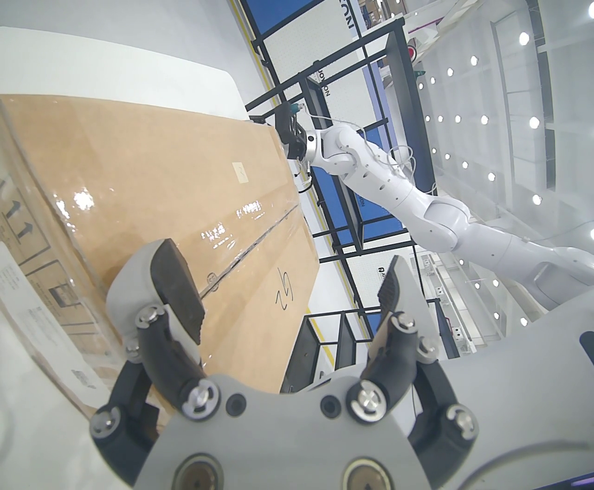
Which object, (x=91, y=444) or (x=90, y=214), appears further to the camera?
(x=91, y=444)

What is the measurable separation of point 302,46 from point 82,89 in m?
2.933

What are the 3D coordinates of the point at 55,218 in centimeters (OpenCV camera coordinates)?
(-8.3, -1.1, 7.6)

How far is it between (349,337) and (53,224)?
73.06 inches

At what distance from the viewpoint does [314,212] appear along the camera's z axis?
3.006 metres

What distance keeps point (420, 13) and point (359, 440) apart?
5.604 m

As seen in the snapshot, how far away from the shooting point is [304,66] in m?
2.416

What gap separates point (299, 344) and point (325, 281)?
1.122m

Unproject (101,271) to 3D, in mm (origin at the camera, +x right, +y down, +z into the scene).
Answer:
(-73, 9, 86)

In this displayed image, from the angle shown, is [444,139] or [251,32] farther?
[444,139]

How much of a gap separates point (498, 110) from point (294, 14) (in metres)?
3.708

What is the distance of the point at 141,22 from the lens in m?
1.084

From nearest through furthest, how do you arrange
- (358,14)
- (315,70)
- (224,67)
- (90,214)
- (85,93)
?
(90,214), (85,93), (315,70), (224,67), (358,14)

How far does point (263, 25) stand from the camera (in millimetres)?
2300

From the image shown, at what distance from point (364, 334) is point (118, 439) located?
401.3 cm

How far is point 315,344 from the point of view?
1.928m

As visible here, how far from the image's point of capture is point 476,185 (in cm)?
431.6

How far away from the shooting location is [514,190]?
11.838ft

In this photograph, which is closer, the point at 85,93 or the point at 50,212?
the point at 50,212

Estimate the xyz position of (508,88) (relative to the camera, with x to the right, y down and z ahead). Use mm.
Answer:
(3585, -2562, 3158)

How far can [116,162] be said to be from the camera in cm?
10.1

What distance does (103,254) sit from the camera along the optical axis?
8.8cm

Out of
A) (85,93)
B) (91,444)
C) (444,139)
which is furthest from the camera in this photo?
(444,139)
